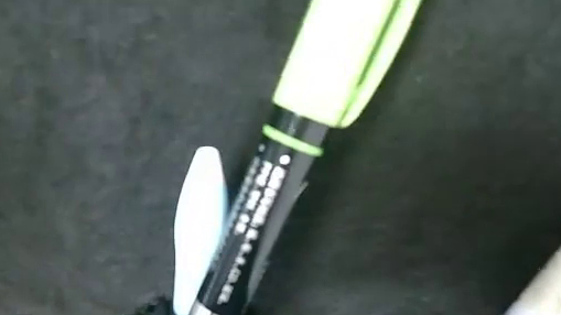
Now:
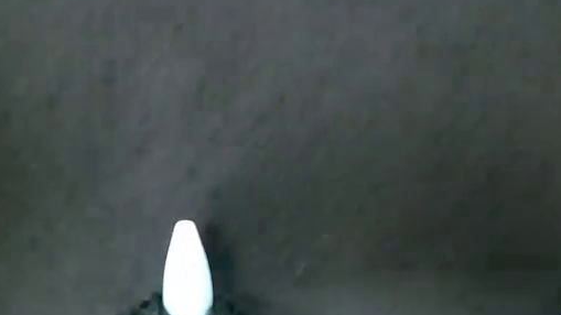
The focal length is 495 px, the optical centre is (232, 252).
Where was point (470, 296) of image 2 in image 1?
out of view
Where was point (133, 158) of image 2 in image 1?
[73, 187]
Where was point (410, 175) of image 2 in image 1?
[333, 235]
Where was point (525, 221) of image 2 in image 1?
[437, 287]
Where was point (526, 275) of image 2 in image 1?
out of view
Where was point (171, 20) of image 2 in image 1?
[110, 71]
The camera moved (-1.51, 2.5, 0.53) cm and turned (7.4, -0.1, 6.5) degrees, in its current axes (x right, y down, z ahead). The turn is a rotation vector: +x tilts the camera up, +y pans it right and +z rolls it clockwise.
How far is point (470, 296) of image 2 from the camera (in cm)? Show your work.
Match in image 1: out of view, so can't triangulate
Estimated depth ≈ 12.3 cm
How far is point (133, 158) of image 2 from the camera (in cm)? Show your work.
Match in image 1: (73, 187)
Lens distortion: small
Without the rotation = (73, 187) rotated by (-7.4, 0.1, -6.5) degrees = (72, 269)
Disparity in y = 269 − 158 = 111 px
Pixels from centre = 269 − 252 = 17 px
Depth = (focal length × move down − pixels from centre × move ahead) ÷ disparity = (495 × 2.5 − 17 × 0.53) ÷ 111 = (1237.5 − 9.01) ÷ 111 = 1228.49 ÷ 111 = 11.1 cm
